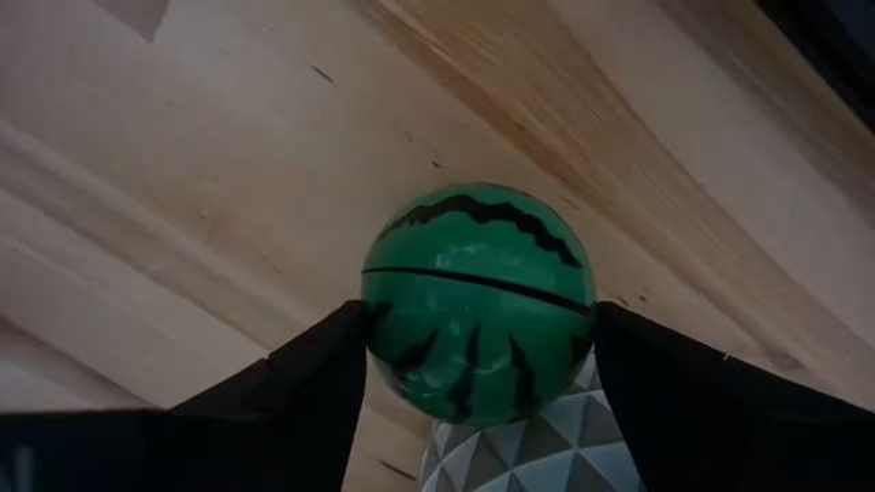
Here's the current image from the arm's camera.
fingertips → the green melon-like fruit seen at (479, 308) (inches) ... 0.7
